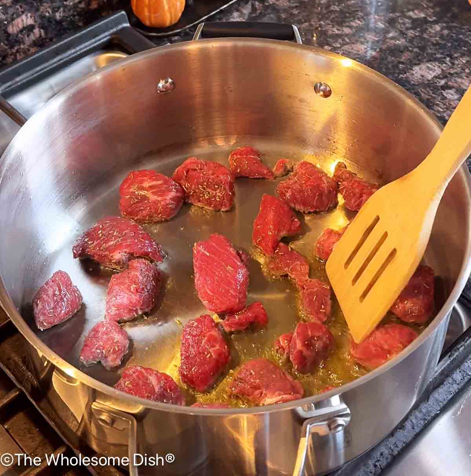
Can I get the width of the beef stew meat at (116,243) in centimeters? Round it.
4 centimeters.

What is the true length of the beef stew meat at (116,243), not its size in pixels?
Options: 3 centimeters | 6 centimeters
6 centimeters

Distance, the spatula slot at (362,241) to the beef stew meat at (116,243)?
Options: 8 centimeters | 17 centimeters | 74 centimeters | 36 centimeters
17 centimeters

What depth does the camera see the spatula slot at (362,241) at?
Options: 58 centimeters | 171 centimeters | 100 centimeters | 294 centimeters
58 centimeters

